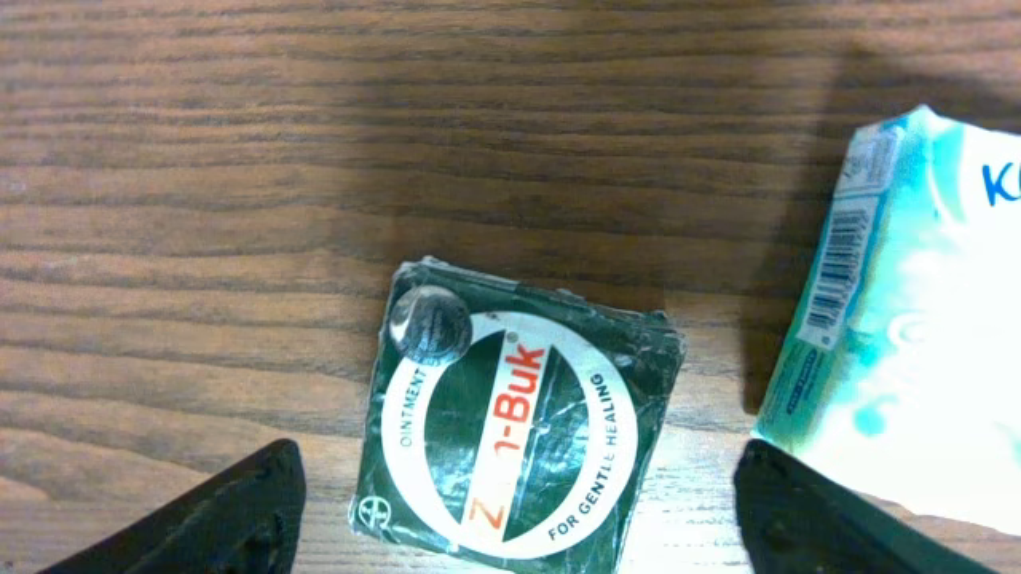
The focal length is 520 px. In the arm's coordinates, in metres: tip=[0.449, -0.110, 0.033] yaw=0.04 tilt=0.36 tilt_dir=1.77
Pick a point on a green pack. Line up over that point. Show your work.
Green pack: at (522, 375)
Spot straight below the gripper: (513, 438)
Offset right in the image ~ 0.002 m
Offset up in the image ~ 0.014 m
Image right, in the arm's axes = (cos(yaw), sin(yaw)) = (cos(0.04), sin(0.04)) = (0.999, 0.040)
Image up, in the arm's axes = (-sin(yaw), cos(yaw)) = (-0.040, 0.999)
Move = offset right * image right + offset up * image up = 0.002 * (0.999, 0.040) + 0.014 * (-0.040, 0.999) = (0.001, 0.014) m
Goal = tip + move = (0.449, -0.110) + (0.001, 0.014) = (0.450, -0.096) m
Distance to move = sqrt(0.001**2 + 0.014**2) = 0.014 m
Already lined up (within 0.02 m)? 0.014 < 0.02, so yes
